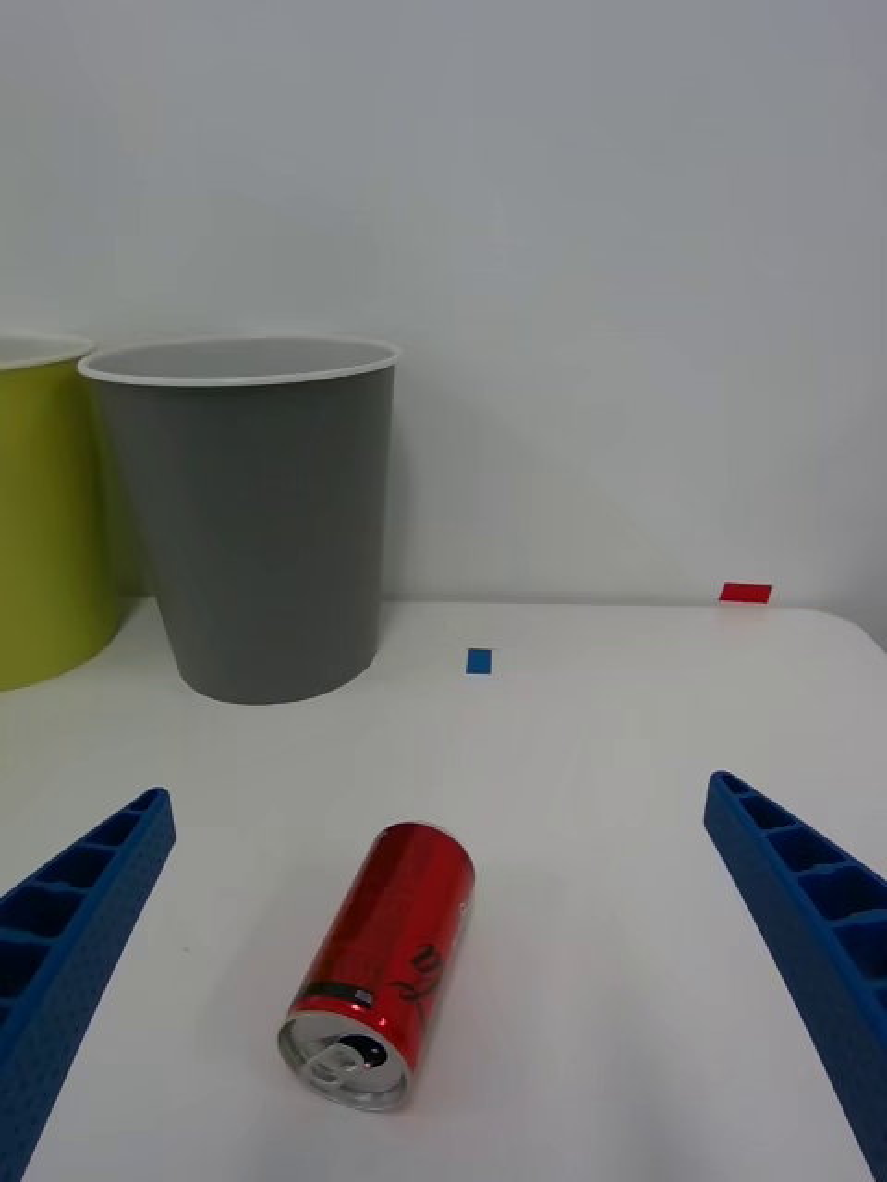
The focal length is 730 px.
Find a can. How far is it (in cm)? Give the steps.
Pixel: (387, 959)
Opposite edges: (323, 943), (441, 985)
Span in pixels = √((441 − 323)² + (985 − 943)²) = 125 px
True span ≈ 5.0 cm
Distance = focal length × true span ÷ span in pixels = 730 × 5.0 ÷ 125 = 29.2 cm
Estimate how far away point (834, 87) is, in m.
0.482
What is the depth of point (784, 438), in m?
0.590
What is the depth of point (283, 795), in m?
0.431
